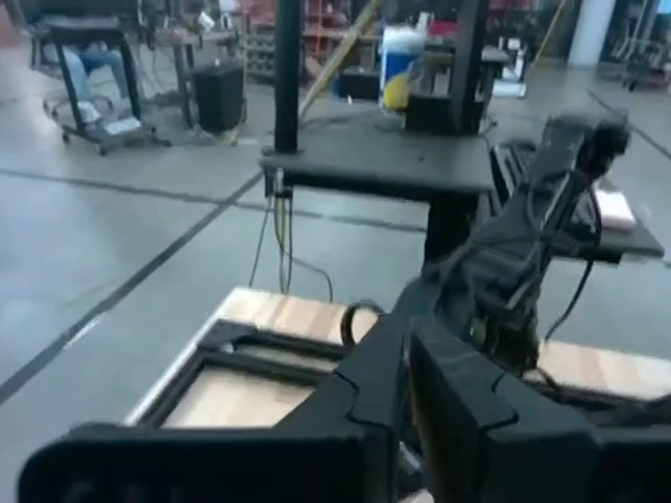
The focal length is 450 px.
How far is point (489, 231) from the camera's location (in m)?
0.411

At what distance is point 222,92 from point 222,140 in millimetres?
346

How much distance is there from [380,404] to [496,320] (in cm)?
33.3

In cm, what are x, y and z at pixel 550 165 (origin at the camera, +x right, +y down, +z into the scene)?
(20.6, -8.3, 42.1)

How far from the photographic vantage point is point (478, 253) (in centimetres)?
39.0

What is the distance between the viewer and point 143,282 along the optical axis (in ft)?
6.318

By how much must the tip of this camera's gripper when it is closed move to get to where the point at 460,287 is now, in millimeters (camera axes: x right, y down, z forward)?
(80, 7, 237)

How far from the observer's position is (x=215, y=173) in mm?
2870

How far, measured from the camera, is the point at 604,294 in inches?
72.15

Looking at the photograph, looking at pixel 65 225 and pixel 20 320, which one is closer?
pixel 20 320

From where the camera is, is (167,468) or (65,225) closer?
(167,468)

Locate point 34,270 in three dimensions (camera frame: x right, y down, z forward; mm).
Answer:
(-1270, 80, 1982)

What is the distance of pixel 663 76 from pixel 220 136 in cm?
435.1

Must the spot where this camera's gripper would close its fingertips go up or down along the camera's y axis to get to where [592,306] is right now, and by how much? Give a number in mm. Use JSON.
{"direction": "down", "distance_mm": 203}

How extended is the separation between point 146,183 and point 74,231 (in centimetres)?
55.5

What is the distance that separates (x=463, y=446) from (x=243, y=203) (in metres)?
2.614

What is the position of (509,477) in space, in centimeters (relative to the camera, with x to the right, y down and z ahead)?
(1.9, 2.5, 4.9)

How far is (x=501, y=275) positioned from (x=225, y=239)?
1993mm

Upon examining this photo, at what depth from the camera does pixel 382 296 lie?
178.2 centimetres

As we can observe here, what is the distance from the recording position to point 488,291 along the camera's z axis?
0.364 metres

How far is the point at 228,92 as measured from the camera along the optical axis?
3.468 metres

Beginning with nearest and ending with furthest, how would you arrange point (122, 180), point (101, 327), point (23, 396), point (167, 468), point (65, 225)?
point (167, 468), point (23, 396), point (101, 327), point (65, 225), point (122, 180)

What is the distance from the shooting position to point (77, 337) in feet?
5.354

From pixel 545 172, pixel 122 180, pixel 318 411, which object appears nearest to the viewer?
pixel 318 411

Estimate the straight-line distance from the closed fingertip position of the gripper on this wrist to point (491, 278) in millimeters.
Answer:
286

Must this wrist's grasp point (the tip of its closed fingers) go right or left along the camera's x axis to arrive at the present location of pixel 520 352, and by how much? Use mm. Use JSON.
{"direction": "right", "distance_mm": 158}

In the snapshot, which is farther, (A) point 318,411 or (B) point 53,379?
(B) point 53,379
